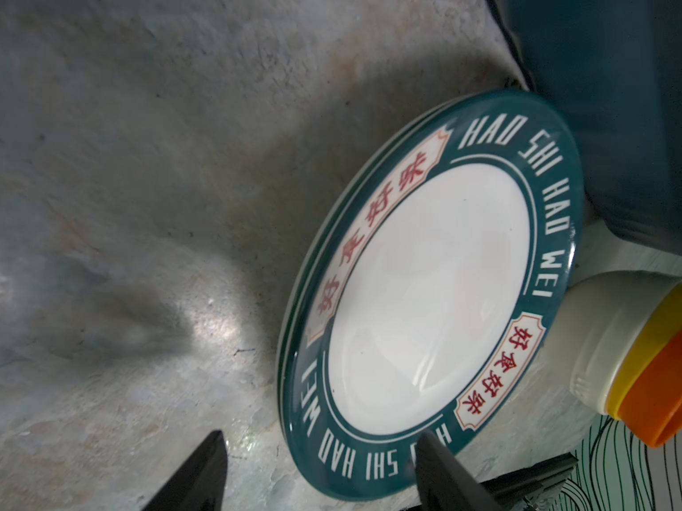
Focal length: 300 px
Seen from the gripper's frame, the fingertips reach the round white green-rimmed plate at <431, 283> by moving 0.059m to the right, 0.014m up and 0.074m forward.
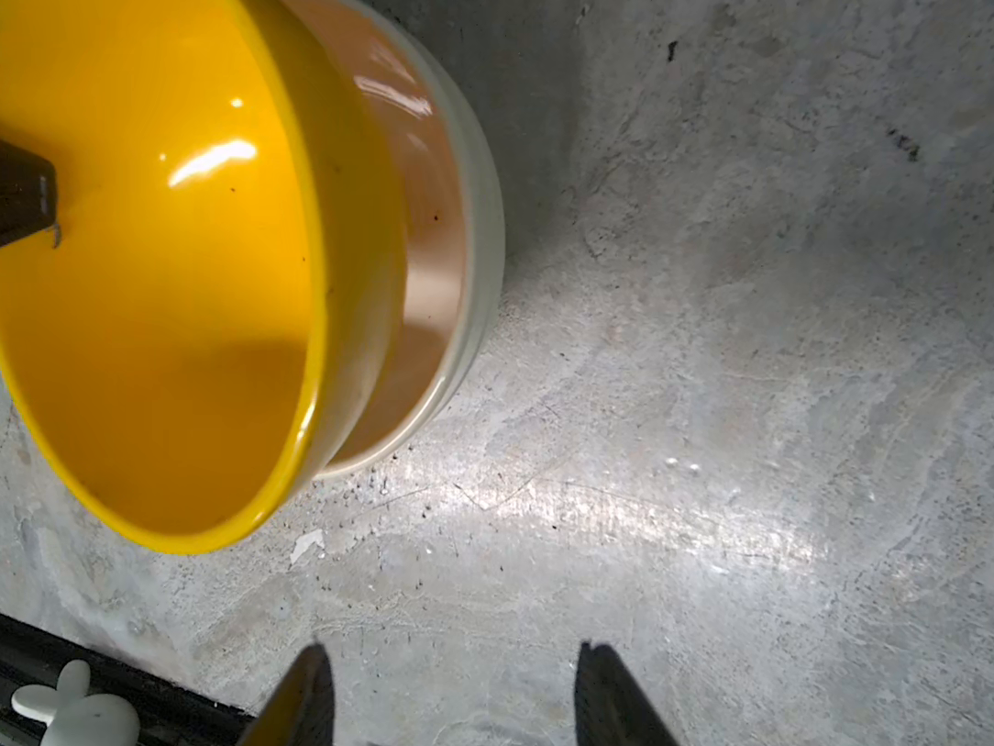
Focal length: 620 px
Seen from the gripper's frame, the fingertips reach the yellow bowl at <192, 331> by moving 0.068m to the left, 0.010m up and 0.089m forward.
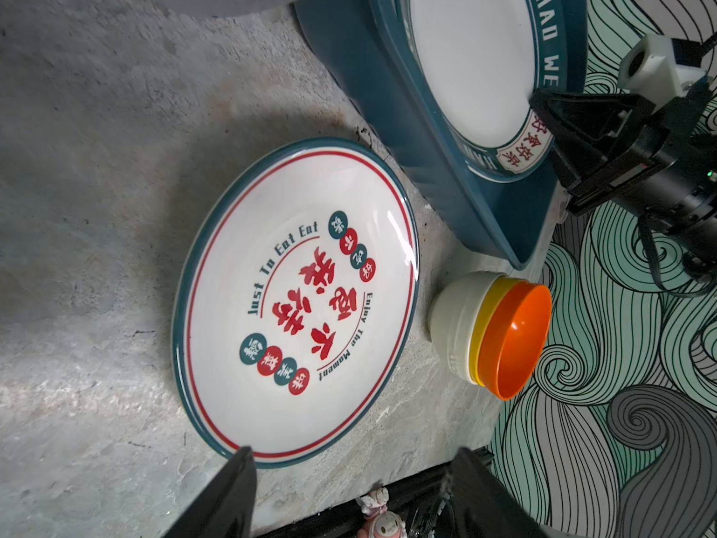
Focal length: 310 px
Seen from the gripper's frame, the fingertips reach the dark teal plastic bin at <352, 30> by moving 0.002m to the right, 0.119m up and 0.111m forward.
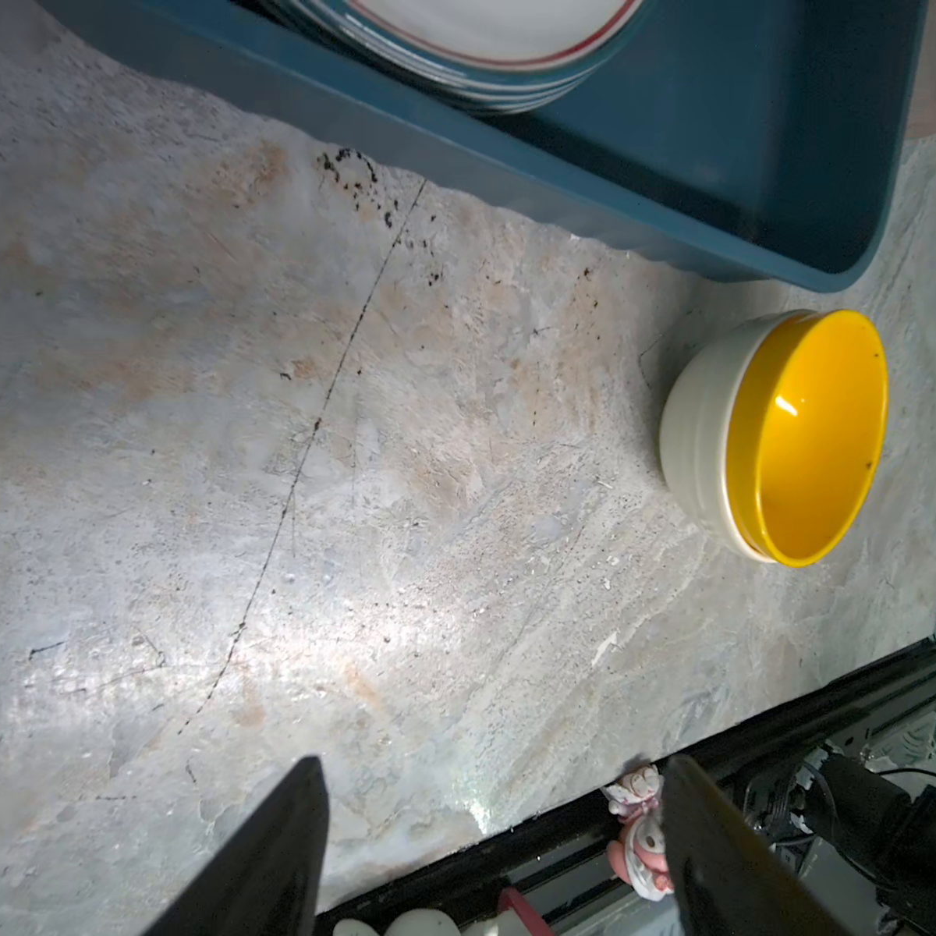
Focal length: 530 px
Seen from the gripper's frame, the fingertips reach the glossy yellow round bowl at <813, 388> by moving 0.172m to the right, 0.005m up and 0.204m forward.
